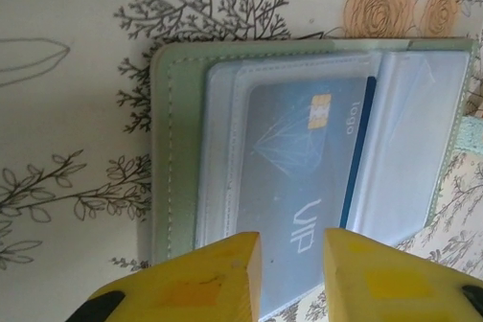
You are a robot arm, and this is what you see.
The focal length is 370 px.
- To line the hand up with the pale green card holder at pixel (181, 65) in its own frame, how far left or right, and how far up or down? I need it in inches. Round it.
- left by 1 in; up by 2 in
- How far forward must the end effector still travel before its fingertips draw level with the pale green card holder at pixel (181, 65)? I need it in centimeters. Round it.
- 1 cm
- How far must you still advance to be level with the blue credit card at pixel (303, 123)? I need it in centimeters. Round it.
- 3 cm
